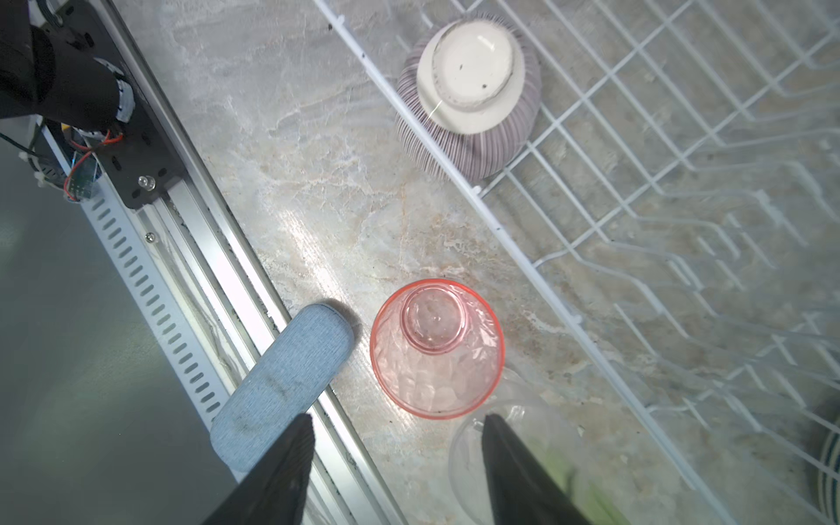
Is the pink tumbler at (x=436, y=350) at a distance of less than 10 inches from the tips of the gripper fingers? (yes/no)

Yes.

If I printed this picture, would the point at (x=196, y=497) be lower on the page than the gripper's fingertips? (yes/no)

Yes.

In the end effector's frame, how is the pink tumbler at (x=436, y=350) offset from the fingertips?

Right: 1.5 inches; down: 4.0 inches; forward: 5.7 inches.

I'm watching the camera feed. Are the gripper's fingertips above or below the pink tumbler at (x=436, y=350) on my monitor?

Below.

